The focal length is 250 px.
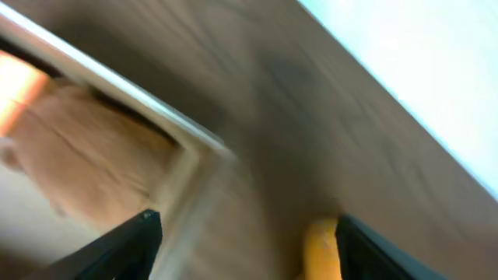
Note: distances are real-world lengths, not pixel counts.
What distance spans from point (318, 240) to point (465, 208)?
0.366 metres

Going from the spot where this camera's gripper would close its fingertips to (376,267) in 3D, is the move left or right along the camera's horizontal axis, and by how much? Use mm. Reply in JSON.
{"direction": "right", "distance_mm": 36}

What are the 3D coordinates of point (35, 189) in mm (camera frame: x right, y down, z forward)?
(-173, 41, 204)

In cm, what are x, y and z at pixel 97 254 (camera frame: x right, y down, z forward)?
(-3.9, 3.0, 6.5)

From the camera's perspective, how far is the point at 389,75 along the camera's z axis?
38.5 centimetres

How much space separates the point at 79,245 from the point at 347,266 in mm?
223

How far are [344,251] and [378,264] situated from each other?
0.023 m

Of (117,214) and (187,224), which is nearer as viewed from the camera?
(117,214)

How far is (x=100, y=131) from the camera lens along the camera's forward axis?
0.223 metres

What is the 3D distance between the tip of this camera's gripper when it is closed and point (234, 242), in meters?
0.192

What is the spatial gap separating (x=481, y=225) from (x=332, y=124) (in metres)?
0.386

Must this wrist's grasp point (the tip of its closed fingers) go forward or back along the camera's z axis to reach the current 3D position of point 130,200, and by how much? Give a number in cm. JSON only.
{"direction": "forward", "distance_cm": 13.7}

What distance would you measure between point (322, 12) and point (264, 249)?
0.314 meters

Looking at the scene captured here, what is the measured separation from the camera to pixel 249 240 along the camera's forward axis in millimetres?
277

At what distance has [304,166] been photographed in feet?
1.041

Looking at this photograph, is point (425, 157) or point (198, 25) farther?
point (425, 157)

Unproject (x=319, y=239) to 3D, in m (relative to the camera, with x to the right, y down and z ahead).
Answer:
(0.078, 0.108, 0.272)

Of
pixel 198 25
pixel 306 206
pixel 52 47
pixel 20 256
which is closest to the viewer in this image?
pixel 20 256

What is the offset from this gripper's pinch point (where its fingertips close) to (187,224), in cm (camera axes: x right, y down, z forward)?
(-5.9, 5.1, 15.8)

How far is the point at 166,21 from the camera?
10.42 inches

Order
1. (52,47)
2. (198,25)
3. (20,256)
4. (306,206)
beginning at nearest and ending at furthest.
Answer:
1. (20,256)
2. (52,47)
3. (198,25)
4. (306,206)

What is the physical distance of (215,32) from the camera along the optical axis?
28.6 centimetres

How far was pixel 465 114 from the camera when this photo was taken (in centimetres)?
40.7

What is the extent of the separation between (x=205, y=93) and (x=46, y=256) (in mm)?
200

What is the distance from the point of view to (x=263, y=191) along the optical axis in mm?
290

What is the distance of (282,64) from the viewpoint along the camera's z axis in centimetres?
31.9

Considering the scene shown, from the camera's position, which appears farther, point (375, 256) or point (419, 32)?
point (419, 32)
